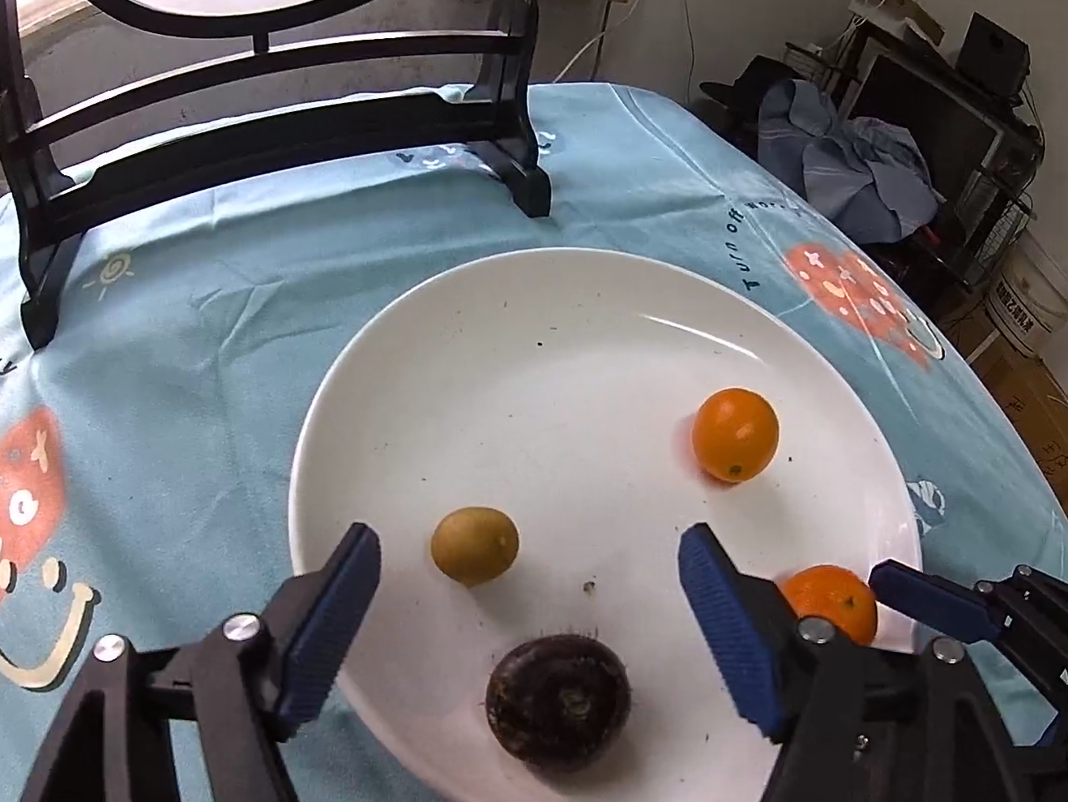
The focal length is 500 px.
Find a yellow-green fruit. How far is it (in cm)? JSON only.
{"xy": [475, 545], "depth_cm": 14.4}
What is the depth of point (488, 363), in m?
0.218
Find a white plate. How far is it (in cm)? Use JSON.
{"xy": [527, 306], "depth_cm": 23.5}
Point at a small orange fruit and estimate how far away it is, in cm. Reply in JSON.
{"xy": [736, 435], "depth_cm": 18.5}
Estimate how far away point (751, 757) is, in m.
0.125
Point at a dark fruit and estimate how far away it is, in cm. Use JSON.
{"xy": [557, 699], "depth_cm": 11.9}
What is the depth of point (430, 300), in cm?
20.5
